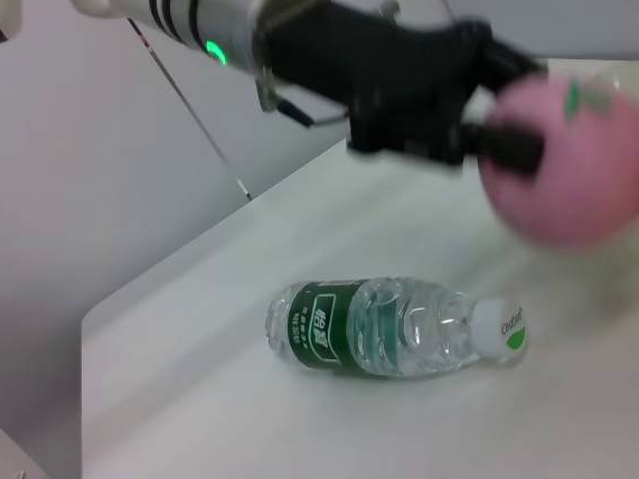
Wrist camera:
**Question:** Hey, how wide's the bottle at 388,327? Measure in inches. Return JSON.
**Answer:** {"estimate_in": 2.2}

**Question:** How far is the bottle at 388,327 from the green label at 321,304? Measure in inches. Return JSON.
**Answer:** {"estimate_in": 2.1}

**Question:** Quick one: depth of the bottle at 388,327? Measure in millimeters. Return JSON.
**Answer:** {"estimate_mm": 390}

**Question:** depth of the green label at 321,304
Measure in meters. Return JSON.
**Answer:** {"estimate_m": 0.424}

